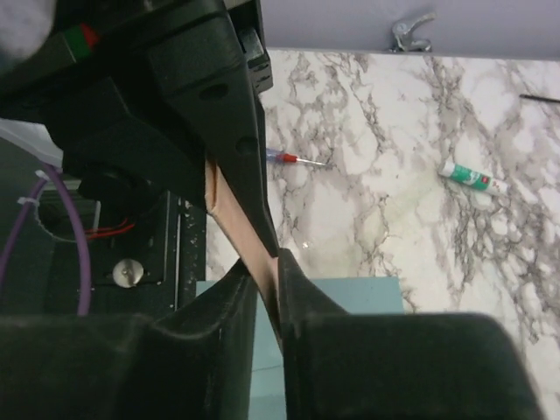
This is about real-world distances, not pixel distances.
the spot at pixel [260, 80] distance from the spot at pixel [282, 371]: 10.8 inches.
distant one of the spot at pixel [409, 228], the spot at pixel [282, 371]: The spot at pixel [409, 228].
the spot at pixel [260, 80] observed depth: 6.2 inches.
camera-to-spot at pixel [324, 166] distance: 17.1 inches.
